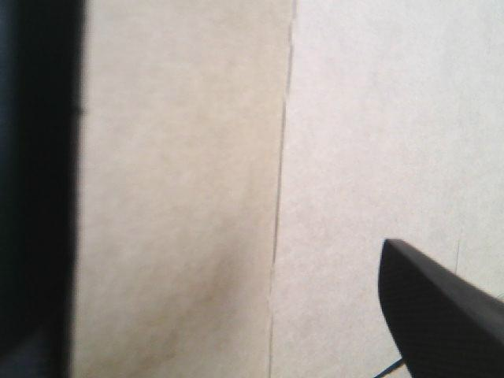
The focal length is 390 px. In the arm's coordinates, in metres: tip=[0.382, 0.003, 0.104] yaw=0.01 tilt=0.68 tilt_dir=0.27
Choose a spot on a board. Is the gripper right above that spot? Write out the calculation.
Board: at (180, 157)
Spot straight below the gripper: (210, 247)
Offset right in the picture ~ -0.009 m
Offset up in the picture ~ 0.034 m
Picture right, in the arm's axes = (cos(yaw), sin(yaw)) = (cos(0.01), sin(0.01)) = (1.000, 0.010)
Picture up, in the arm's axes = (-sin(yaw), cos(yaw)) = (-0.010, 1.000)
Move = offset right * picture right + offset up * picture up = -0.009 * (1.000, 0.010) + 0.034 * (-0.010, 1.000) = (-0.009, 0.034) m
Target = tip + move = (0.382, 0.003) + (-0.009, 0.034) = (0.373, 0.037) m
Distance to move = sqrt((-0.009)**2 + 0.034**2) = 0.035 m
Lined up (within 0.02 m)? 0.035 >= 0.02, so no
